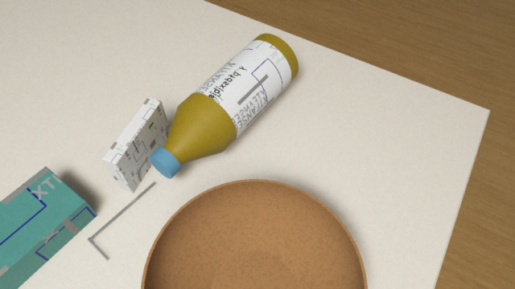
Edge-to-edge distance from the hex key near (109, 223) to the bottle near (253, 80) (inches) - 0.7 inches
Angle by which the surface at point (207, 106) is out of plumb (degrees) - 80°
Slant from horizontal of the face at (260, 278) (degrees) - 0°
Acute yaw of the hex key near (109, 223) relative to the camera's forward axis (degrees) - 40°
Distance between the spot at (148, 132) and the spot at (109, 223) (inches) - 3.7 inches
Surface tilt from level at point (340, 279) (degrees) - 52°
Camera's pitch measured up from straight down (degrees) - 34°
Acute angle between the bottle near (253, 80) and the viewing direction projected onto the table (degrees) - 37°
